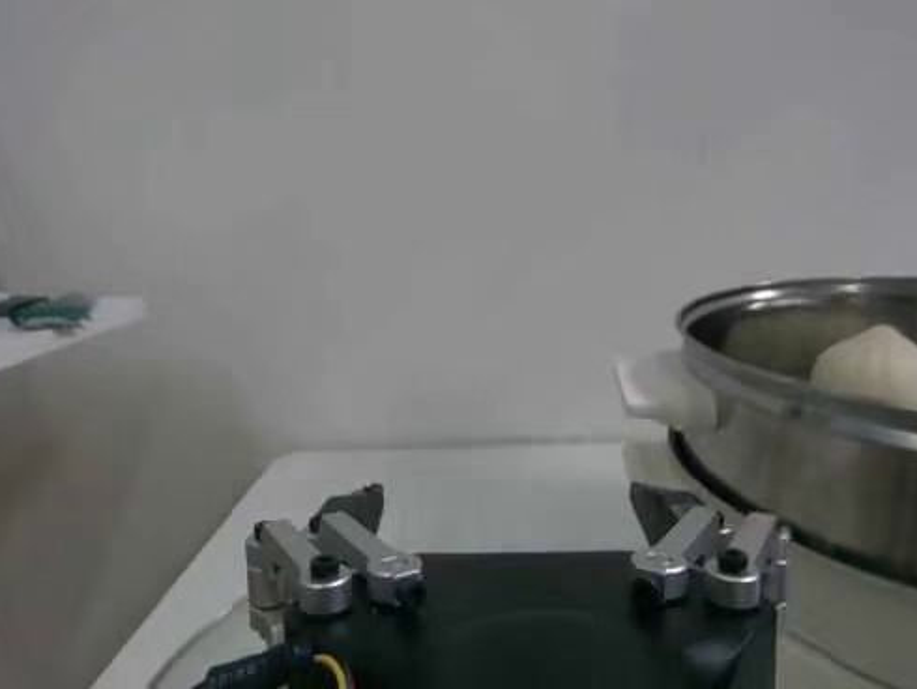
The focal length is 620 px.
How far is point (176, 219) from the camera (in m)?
0.683
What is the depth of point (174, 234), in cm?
68.8
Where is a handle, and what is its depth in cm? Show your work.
Location: (665, 394)
Endpoints: (620, 390), (710, 390)
Span in pixels = 710 − 620 = 90 px
True span ≈ 4.6 cm
Depth = focal length × true span ÷ span in pixels = 620 × 4.6 ÷ 90 = 31.7 cm
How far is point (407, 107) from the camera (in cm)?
63.8
